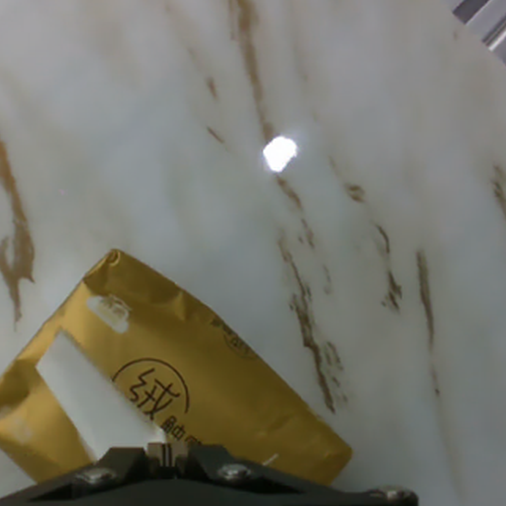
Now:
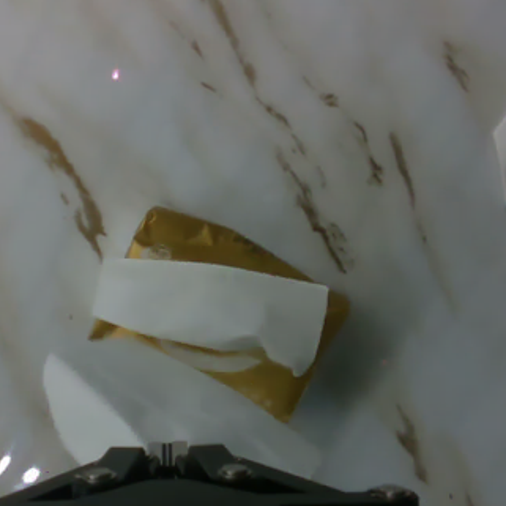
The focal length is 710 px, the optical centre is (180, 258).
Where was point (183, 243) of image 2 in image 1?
[147, 306]
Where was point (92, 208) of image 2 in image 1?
[24, 241]
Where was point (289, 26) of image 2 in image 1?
[326, 94]
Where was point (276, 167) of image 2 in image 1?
[275, 254]
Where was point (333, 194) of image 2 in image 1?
[337, 306]
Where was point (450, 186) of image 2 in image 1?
[477, 333]
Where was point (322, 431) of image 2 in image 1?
out of view
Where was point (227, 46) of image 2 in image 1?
[250, 95]
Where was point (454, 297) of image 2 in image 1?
[460, 477]
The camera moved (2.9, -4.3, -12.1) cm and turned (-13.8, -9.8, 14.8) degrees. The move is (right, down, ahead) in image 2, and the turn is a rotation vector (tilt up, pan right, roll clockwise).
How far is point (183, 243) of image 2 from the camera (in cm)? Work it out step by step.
Same point in image 1: (147, 306)
Lens distortion: small
With the camera's turn undone = (147, 306) rotated by (13.8, 9.8, -14.8) degrees = (260, 126)
Parallax in y = 126 - 243 = -117 px
Pixels from centre = 126 - 258 = -132 px
Depth = (focal length · move down - pixels from centre · move ahead) / parallax = (710 · (-4.3) - (-132) · (-12.1)) / (-117) = (-3053 - 1597.2) / (-117) = -4650.2 / (-117) = 39.7 cm
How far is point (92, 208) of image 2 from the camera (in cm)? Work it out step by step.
Same point in image 1: (24, 241)
Lens distortion: small
With the camera's turn undone = (24, 241) rotated by (13.8, 9.8, -14.8) degrees = (123, 95)
Parallax in y = 95 - 208 = -113 px
Pixels from centre = 95 - 258 = -163 px
Depth = (focal length · move down - pixels from centre · move ahead) / parallax = (710 · (-4.3) - (-163) · (-12.1)) / (-113) = (-3053 - 1972.3) / (-113) = -5025.3 / (-113) = 44.5 cm
